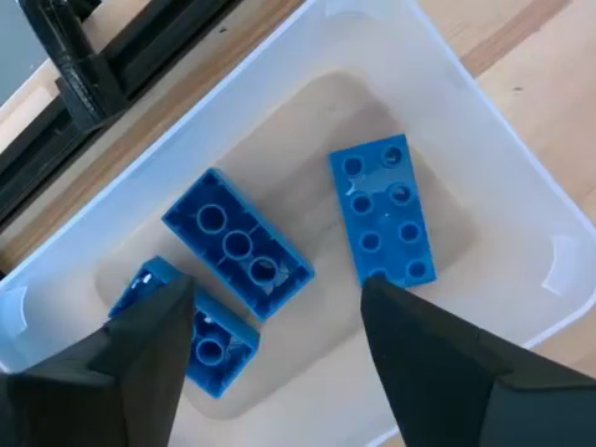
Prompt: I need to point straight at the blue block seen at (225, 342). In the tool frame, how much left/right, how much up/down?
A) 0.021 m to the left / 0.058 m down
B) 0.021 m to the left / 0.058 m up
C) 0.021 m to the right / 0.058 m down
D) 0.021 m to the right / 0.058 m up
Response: A

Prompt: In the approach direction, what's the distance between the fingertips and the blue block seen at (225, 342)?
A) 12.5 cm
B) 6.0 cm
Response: B

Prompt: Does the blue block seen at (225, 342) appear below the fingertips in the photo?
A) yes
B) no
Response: A

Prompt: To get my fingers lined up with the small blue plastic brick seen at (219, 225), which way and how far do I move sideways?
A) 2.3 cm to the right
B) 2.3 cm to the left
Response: B

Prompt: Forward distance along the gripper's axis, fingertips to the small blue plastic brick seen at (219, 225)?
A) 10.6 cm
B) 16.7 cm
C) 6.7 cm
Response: C

